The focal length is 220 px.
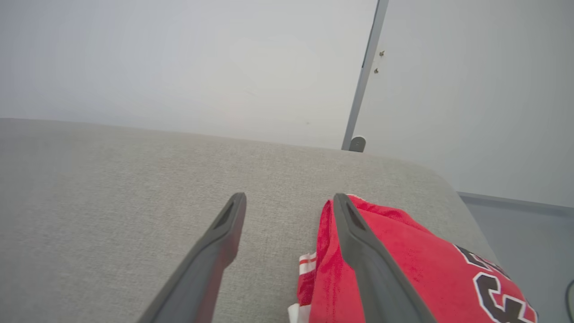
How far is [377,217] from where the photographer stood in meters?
0.23

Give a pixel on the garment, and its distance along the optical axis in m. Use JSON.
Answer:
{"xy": [403, 259], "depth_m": 0.199}

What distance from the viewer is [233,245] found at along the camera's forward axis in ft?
0.27

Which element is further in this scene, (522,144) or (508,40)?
(522,144)

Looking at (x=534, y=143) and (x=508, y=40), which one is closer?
(x=508, y=40)

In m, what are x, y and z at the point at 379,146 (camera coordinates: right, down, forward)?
(0.277, -0.095, 0.661)

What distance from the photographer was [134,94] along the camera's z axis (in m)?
0.57

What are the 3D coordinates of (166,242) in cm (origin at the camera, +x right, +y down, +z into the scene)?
(-12.7, 6.8, 23.0)

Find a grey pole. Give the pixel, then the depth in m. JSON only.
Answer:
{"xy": [361, 89], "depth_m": 0.526}

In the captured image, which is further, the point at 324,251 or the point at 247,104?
the point at 247,104

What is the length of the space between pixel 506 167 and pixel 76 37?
1224mm

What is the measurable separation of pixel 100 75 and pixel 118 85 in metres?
0.05

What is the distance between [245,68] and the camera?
504 mm

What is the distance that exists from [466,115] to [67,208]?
829mm

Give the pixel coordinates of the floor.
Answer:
(529, 233)

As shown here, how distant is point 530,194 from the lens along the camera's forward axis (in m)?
0.70

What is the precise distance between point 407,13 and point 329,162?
15.05 inches

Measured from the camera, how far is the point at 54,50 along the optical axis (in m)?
0.52

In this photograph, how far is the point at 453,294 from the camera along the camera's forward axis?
176 millimetres

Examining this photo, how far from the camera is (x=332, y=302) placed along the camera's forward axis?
0.547 feet
